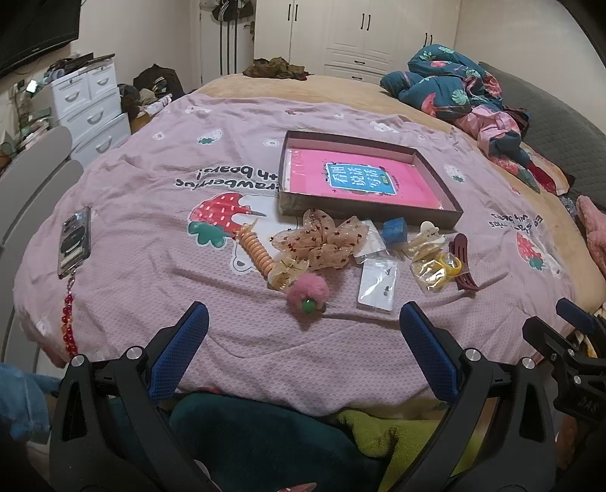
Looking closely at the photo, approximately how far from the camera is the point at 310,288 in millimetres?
209

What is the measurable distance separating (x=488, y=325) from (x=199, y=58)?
3.779 m

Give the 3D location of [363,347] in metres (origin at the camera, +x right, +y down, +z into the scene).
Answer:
(0.059, 0.103, 0.204)

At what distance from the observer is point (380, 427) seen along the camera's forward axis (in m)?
0.159

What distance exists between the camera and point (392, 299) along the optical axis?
0.234 meters

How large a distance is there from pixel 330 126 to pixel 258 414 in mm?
609

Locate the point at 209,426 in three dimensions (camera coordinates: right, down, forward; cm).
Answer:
(-7.2, 14.4, 12.7)

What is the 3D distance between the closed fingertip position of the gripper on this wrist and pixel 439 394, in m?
0.089

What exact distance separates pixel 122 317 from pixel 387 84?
1.658 metres

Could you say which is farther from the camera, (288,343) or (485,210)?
(485,210)

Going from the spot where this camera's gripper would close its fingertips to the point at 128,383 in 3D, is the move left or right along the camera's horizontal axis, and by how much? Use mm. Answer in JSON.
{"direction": "left", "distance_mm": 53}

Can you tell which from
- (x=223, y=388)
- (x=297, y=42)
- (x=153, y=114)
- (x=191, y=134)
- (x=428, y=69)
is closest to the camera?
(x=223, y=388)

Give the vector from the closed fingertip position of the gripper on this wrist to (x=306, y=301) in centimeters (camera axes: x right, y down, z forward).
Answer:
(0.3, 1.9, 7.5)

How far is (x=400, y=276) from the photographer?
10.44 inches

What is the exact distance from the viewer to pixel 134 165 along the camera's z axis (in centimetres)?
36.6

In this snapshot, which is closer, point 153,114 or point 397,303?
point 397,303

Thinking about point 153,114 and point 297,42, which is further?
point 297,42

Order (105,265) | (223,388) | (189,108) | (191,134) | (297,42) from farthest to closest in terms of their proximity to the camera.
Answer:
(297,42)
(189,108)
(191,134)
(105,265)
(223,388)

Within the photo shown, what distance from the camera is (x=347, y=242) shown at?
0.834ft

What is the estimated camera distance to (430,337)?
3.04 inches

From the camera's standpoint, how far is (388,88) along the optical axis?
120.8 centimetres

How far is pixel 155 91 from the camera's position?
1.425m

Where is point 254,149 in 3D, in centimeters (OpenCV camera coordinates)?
(-9.6, -18.3, 43.2)

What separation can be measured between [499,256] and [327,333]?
34.1 cm

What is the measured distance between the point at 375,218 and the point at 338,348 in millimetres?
196

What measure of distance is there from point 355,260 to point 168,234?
0.241 m

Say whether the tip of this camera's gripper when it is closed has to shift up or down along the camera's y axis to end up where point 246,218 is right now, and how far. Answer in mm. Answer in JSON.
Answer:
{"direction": "up", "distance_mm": 66}
